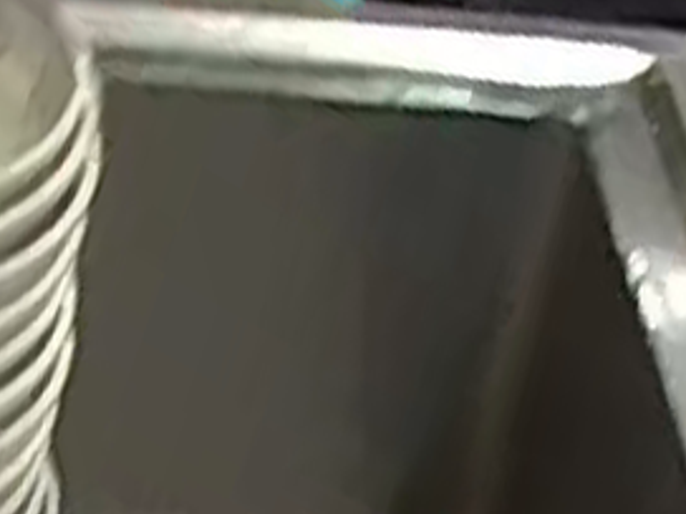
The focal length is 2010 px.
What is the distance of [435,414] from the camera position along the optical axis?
1.095 metres

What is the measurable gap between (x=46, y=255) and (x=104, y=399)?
15.12 inches

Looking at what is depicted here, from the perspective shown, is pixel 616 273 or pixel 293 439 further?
pixel 293 439

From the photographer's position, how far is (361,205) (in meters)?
1.029

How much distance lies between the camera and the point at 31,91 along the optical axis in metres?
0.837

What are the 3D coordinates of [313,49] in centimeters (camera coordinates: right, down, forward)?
(-1.4, -10.1, 98.4)

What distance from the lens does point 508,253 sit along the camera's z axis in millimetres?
997

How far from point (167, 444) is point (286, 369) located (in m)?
0.110

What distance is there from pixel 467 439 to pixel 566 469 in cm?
11.8

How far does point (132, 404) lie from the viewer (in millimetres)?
1190

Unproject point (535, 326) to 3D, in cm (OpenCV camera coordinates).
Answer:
(9.4, 3.4, 99.4)

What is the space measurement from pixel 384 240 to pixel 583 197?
126 millimetres

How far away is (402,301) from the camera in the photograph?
105.8 centimetres

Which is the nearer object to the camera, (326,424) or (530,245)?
(530,245)

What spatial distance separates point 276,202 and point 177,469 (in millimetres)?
219

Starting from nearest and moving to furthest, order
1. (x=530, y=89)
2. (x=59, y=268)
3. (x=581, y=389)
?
(x=59, y=268), (x=581, y=389), (x=530, y=89)

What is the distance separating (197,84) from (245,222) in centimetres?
8.9

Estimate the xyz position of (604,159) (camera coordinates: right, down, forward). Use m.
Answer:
(0.120, -0.044, 0.936)

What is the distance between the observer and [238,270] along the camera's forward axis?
1.100 metres

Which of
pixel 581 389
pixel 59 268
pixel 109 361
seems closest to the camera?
pixel 59 268

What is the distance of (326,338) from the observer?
110.0 centimetres

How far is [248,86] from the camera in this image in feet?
3.439

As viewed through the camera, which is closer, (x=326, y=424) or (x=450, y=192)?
(x=450, y=192)
